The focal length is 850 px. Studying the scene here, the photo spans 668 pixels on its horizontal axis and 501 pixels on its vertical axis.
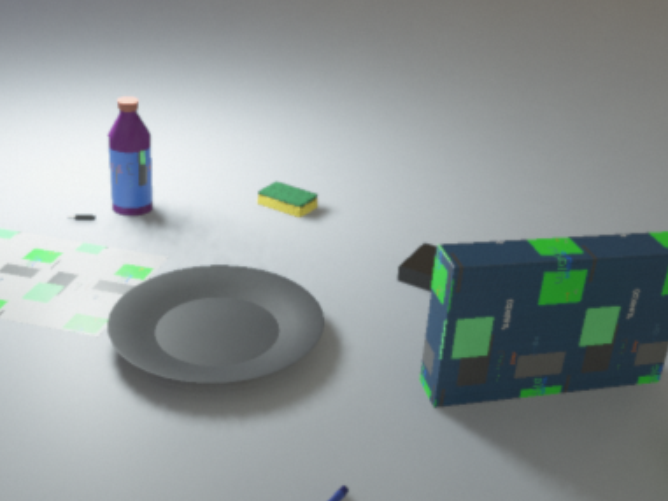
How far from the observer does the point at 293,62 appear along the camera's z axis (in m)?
2.150

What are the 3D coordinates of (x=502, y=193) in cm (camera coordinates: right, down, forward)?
(30.3, -10.2, 150.7)

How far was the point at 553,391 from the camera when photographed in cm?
99.6

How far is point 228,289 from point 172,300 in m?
0.076

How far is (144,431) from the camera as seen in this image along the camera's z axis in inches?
35.67

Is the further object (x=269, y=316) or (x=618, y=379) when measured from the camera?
(x=269, y=316)

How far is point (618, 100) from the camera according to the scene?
2.058 metres

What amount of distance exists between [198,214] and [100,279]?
0.235m

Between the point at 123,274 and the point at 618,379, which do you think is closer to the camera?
the point at 618,379

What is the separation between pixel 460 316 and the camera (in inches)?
35.79

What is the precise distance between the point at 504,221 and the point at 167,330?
61.5 centimetres

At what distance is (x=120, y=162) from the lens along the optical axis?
50.91 inches

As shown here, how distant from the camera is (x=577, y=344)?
96.9 cm

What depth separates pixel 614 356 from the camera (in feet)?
3.254

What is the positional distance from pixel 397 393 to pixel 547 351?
18.0 centimetres

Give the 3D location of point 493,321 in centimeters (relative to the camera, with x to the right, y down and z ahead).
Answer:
(17.5, 7.8, 92.3)

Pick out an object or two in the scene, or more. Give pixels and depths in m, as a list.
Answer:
- sponge [288, 198]: 1.371 m
- plate [214, 323]: 1.083 m
- box [551, 316]: 0.939 m
- bottle [130, 162]: 1.293 m
